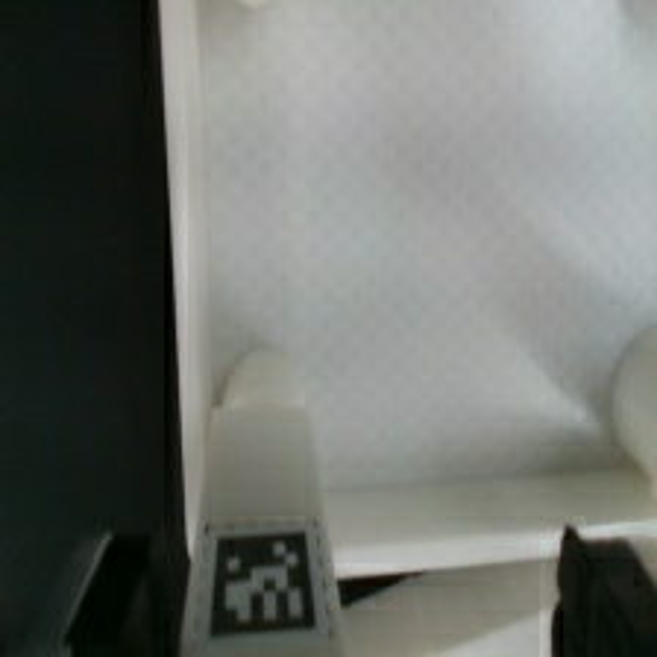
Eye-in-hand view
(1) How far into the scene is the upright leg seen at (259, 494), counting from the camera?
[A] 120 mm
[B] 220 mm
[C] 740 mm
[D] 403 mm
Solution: [A]
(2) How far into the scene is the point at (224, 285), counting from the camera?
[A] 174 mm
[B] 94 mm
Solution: [A]
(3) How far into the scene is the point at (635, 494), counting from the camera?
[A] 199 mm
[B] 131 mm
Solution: [A]
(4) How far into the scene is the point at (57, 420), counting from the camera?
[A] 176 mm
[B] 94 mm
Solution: [A]
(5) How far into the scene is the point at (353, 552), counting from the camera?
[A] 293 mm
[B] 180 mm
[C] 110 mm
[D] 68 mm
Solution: [B]
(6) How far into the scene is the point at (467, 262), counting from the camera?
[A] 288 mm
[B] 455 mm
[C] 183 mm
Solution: [C]
